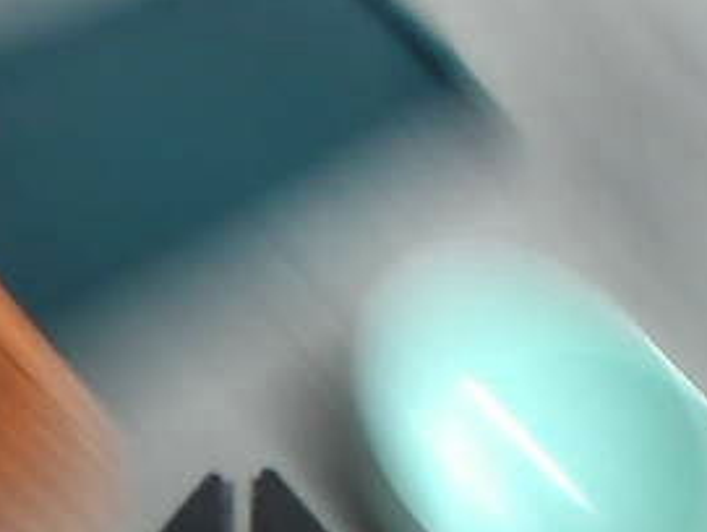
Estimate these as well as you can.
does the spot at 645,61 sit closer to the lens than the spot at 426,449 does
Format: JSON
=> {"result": false}
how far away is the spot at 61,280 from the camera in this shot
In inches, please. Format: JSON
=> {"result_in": 17}
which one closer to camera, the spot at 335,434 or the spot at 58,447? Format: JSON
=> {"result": "spot at 58,447"}
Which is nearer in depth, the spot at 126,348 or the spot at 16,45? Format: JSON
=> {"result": "spot at 126,348"}
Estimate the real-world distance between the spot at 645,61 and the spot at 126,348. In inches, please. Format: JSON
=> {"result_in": 13}
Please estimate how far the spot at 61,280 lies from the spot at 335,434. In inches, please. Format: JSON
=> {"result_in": 5}
